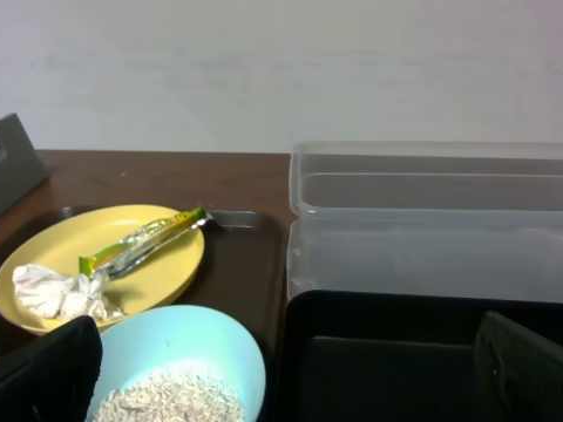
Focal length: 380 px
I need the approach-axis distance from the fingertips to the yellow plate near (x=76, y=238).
286 mm.
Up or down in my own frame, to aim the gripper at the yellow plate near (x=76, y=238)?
Down.
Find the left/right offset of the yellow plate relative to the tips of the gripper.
222 mm to the left.
